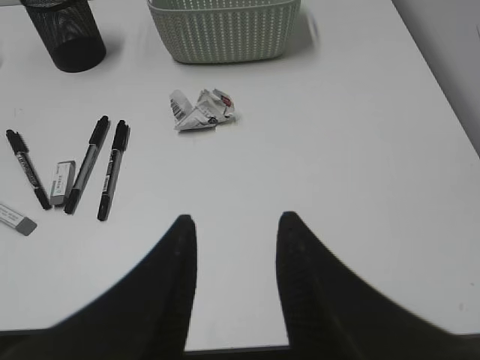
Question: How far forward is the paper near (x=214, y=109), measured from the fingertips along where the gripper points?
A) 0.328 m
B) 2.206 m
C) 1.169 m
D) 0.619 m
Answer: A)

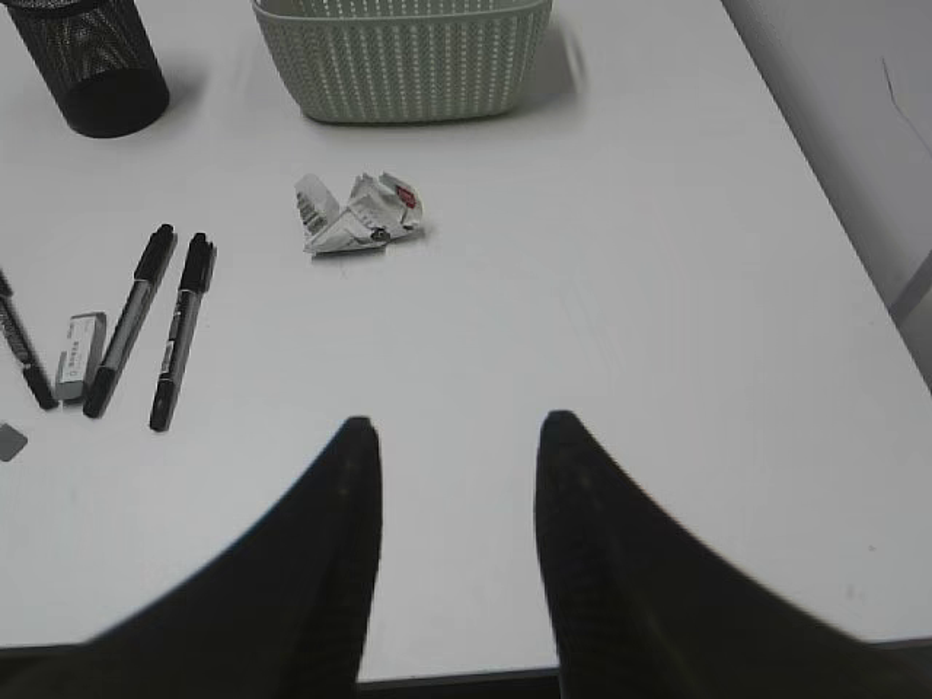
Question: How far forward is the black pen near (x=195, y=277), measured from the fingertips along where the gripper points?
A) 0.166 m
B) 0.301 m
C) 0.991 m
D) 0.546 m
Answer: B)

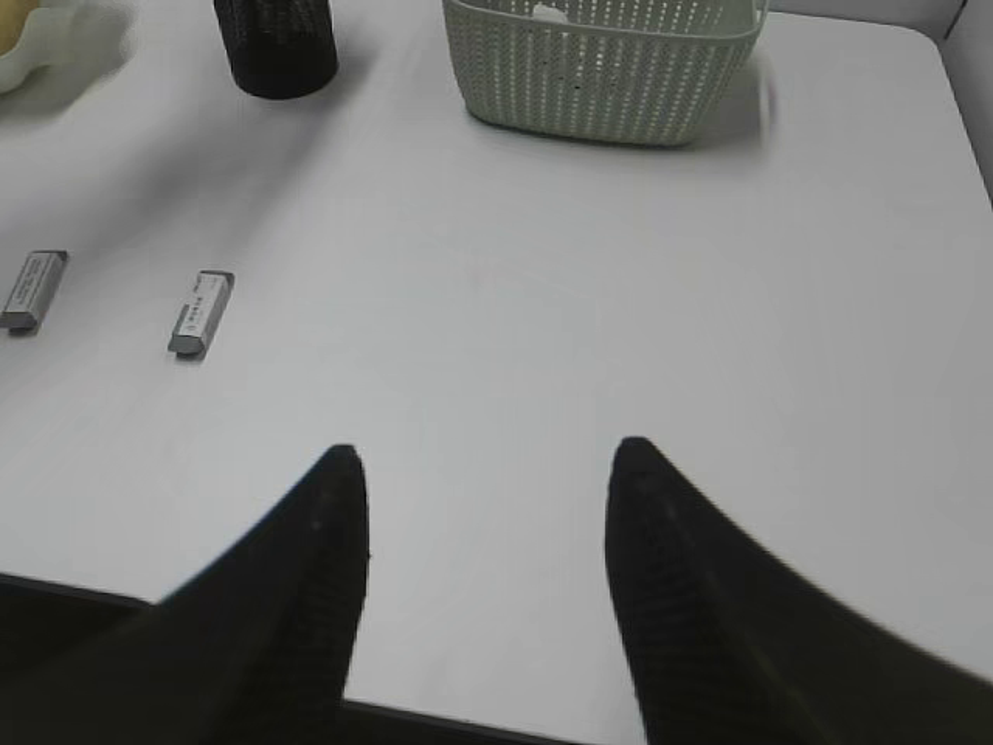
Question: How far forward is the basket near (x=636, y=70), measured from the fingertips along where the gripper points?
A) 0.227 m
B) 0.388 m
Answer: B)

